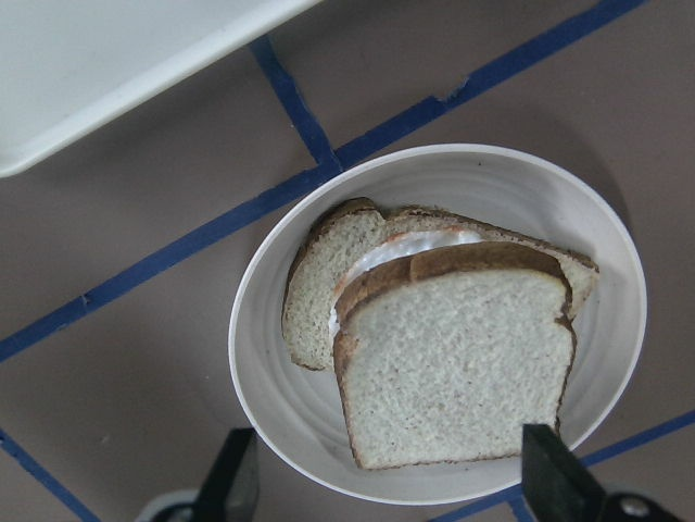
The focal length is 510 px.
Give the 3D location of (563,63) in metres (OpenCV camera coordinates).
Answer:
(0.092, -0.085, 0.217)

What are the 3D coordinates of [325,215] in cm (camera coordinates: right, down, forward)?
(-1.1, -2.0, 22.8)

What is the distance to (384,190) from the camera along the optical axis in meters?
0.22

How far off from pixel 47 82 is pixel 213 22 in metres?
0.07

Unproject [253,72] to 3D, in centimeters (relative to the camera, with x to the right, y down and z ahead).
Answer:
(-4.1, -8.0, 21.4)

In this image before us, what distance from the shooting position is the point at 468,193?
0.753 feet

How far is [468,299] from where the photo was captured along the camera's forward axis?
206mm

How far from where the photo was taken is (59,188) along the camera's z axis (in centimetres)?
23.0

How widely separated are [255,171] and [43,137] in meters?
0.09

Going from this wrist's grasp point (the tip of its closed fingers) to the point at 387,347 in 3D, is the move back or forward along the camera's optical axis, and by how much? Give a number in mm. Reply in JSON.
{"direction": "forward", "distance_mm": 55}

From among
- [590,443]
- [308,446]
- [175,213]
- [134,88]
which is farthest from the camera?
[590,443]

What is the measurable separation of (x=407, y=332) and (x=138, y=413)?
0.17m

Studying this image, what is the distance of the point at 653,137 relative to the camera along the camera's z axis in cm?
23.2

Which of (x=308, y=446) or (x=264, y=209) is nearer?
(x=264, y=209)

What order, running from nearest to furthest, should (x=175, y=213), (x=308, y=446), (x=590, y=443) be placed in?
(x=175, y=213), (x=308, y=446), (x=590, y=443)

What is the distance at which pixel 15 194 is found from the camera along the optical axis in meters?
0.23

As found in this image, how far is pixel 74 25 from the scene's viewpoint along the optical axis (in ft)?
0.66

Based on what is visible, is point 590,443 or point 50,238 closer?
point 50,238

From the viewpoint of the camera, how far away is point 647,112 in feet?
0.74

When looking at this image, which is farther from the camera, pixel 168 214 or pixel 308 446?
pixel 308 446

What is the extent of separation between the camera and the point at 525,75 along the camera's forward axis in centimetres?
21.9

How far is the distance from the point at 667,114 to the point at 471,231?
0.10 m

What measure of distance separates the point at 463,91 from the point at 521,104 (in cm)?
2.7

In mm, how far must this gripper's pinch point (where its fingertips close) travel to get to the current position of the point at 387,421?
78

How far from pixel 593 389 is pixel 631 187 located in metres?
0.10

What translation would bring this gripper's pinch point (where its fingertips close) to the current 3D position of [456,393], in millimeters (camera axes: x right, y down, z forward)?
(37, 2, 69)

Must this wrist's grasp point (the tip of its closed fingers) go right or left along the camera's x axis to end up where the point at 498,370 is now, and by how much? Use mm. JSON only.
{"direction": "right", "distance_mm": 54}
